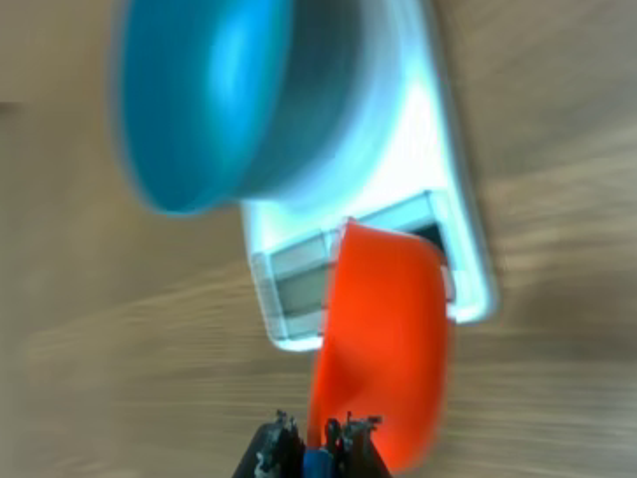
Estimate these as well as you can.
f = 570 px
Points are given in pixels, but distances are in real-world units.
The vector from the spot at pixel (446, 241) to the spot at pixel (253, 23) has a length of 17.5 cm.
The vector from the spot at pixel (502, 477) to the spot at pixel (4, 92) has a length of 89.8 cm.
The vector from the spot at pixel (357, 43) to the spot at pixel (202, 338) has a length of 27.6 cm.
Depth-wise, of the spot at pixel (253, 23) and the spot at pixel (502, 477), the nearer is the spot at pixel (502, 477).
From where the picture was taken, the spot at pixel (42, 306) is about 76.4 cm away.
The range from the camera to the spot at pixel (202, 338) is 45.3 cm.
From where the picture was taken, the spot at pixel (357, 43) is about 26.5 cm away.
The depth of the spot at pixel (446, 241) is 25.8 cm.
